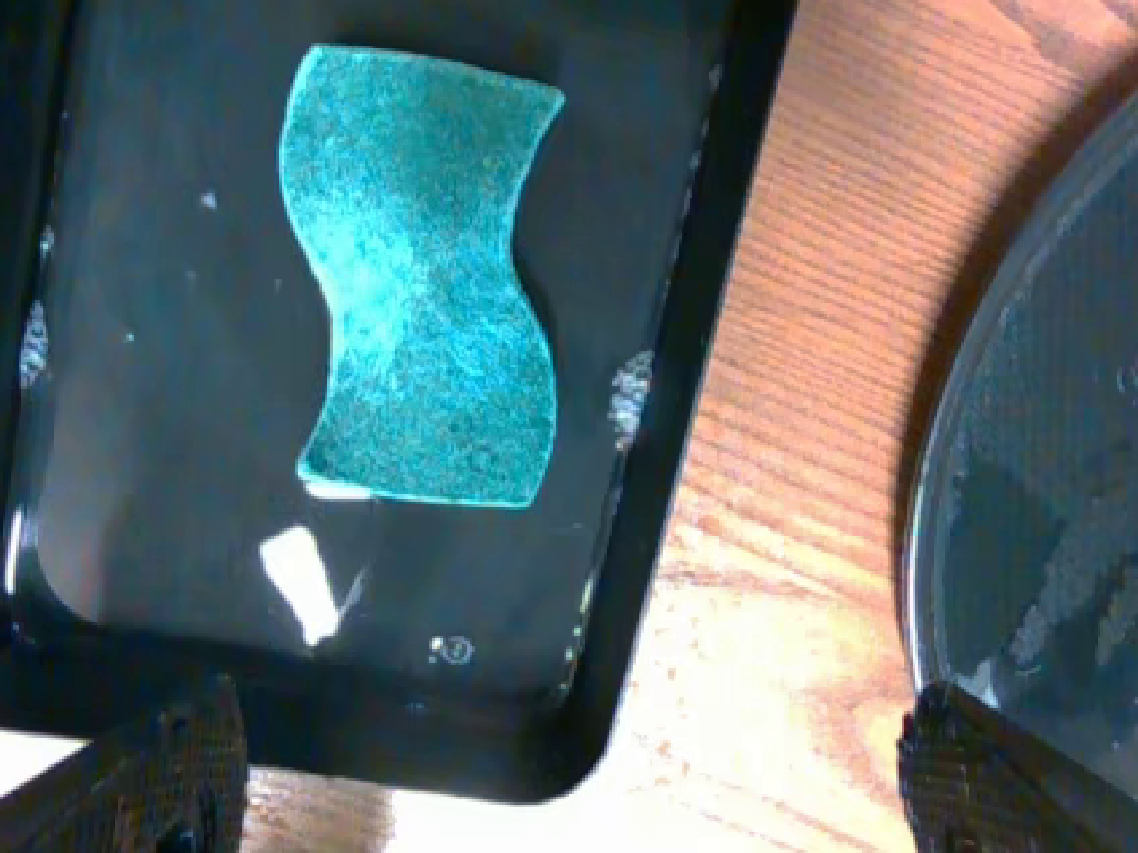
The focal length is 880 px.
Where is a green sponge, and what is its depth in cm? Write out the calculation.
Position in the image: (411, 127)
Endpoints: (412, 501), (423, 56)
Size in pixels = sqrt((423 - 412)^2 + (501 - 56)^2) = 445 px
Actual size ≈ 11.4 cm
Depth = focal length * actual size / size in pixels = 880 * 11.4 / 445 = 22.5 cm
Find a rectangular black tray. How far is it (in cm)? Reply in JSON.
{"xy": [106, 486], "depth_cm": 25.2}
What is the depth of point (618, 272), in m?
0.258
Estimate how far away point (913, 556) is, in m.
0.276
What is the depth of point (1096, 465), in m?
0.286
